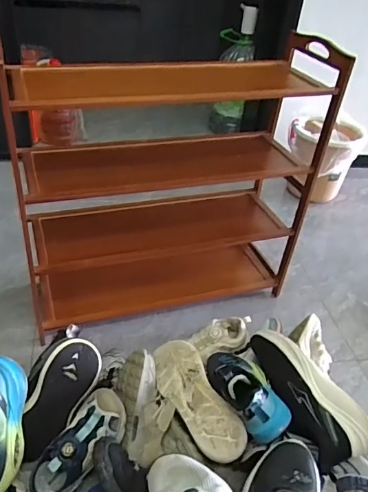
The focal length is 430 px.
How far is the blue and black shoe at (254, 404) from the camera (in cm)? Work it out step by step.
Edge pixels: (216, 352), (280, 436)
Actual size across the view ≈ 21.0 cm
Apparent size = √((280 − 216)² + (436 − 352)²) = 106 px
Distance from the camera = focal length × actual size ÷ apparent size = 430 × 21.0 ÷ 106 = 85.2 cm
